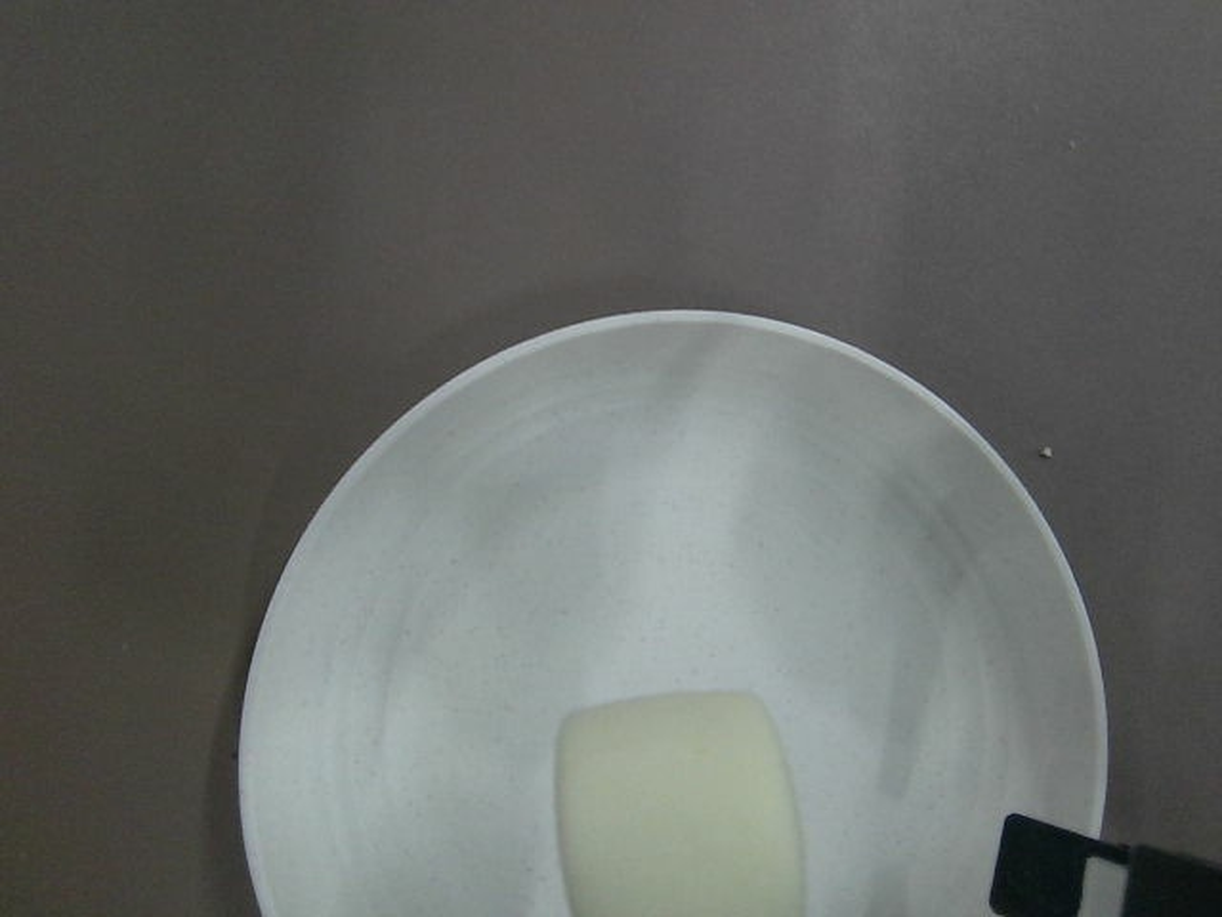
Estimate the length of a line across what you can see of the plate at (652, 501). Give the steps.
True span ≈ 19.9 cm
Edge pixels: (268, 614), (1085, 614)
Apparent span = 1085 − 268 = 817 px
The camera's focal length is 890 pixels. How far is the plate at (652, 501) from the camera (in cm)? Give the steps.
Depth = focal length × true span ÷ apparent span = 890 × 19.9 ÷ 817 = 21.7 cm
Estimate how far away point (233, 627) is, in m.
0.222
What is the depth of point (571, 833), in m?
0.167
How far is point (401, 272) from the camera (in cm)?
23.4
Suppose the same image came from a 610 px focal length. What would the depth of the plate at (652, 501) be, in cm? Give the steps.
Depth = focal length × true span ÷ apparent span = 610 × 19.9 ÷ 817 = 14.9 cm
